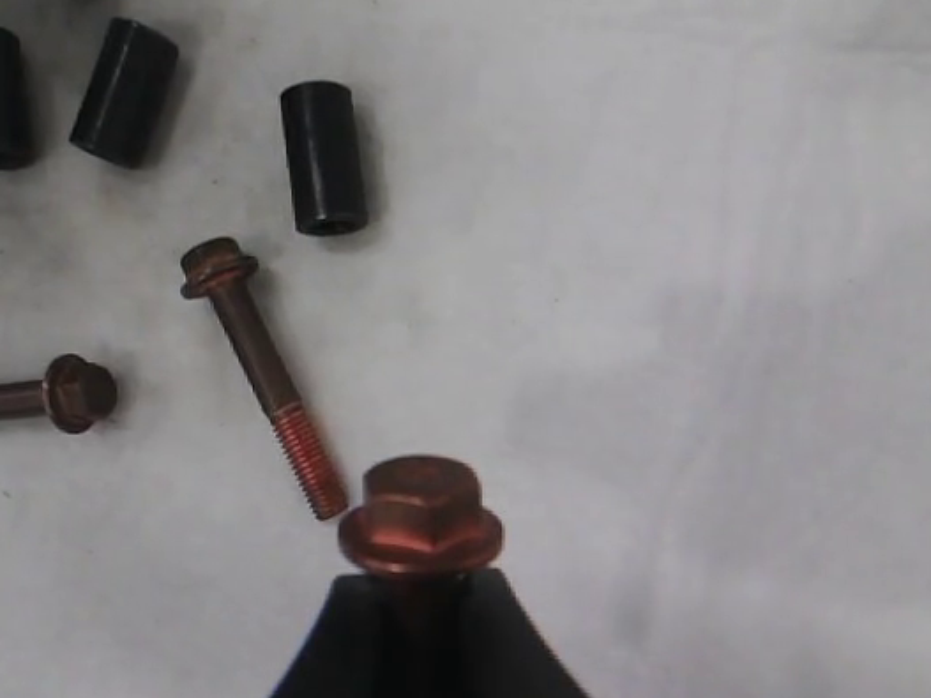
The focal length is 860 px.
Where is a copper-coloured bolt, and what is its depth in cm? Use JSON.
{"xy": [216, 267], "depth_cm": 21.9}
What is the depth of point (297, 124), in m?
0.21
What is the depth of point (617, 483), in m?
0.20
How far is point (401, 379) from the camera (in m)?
0.22
